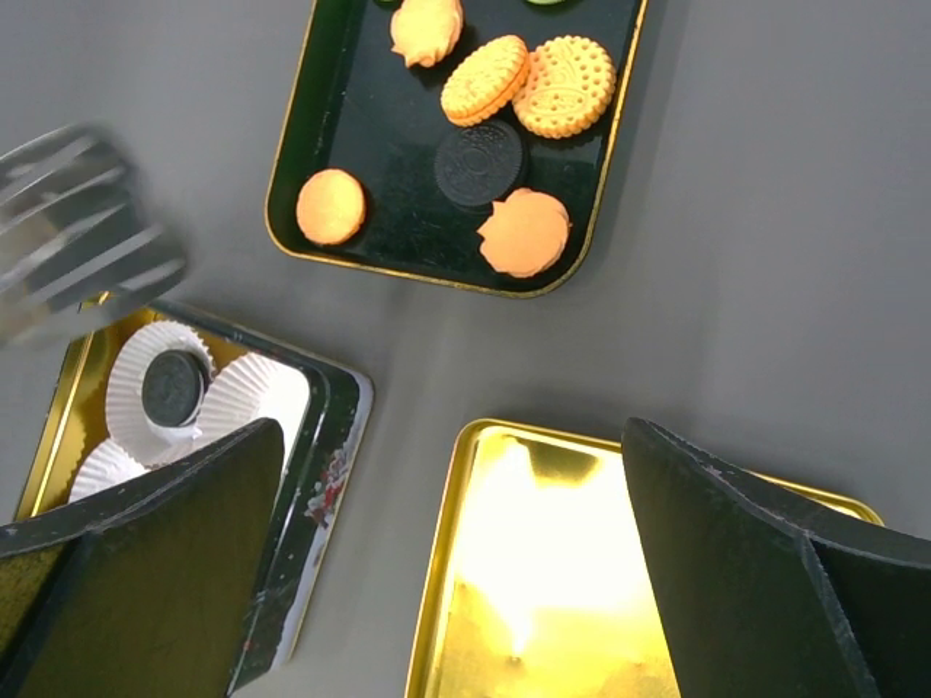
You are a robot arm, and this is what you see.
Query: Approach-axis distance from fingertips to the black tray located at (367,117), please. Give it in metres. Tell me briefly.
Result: Something like 0.227 m.
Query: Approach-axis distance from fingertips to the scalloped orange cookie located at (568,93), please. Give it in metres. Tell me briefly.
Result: Something like 0.181 m.
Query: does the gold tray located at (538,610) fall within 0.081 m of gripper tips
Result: No.
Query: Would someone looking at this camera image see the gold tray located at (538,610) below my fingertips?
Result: Yes.
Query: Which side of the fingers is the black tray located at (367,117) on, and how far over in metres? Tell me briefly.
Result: 0.051 m to the left.
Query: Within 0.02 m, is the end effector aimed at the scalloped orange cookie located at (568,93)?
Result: No.
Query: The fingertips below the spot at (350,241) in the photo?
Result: Yes.
